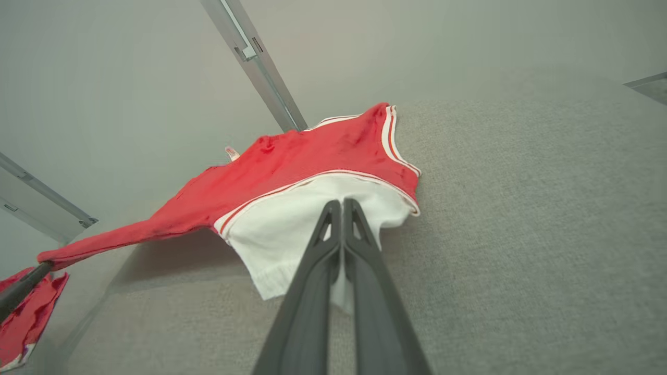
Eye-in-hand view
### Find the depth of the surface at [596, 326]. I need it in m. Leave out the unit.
0.133

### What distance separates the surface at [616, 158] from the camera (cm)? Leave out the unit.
19.6

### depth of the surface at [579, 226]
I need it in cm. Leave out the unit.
17.2

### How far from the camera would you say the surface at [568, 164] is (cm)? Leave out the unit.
20.9

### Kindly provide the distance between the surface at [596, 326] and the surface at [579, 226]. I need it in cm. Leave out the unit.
6.8

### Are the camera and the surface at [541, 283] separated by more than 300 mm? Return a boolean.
False

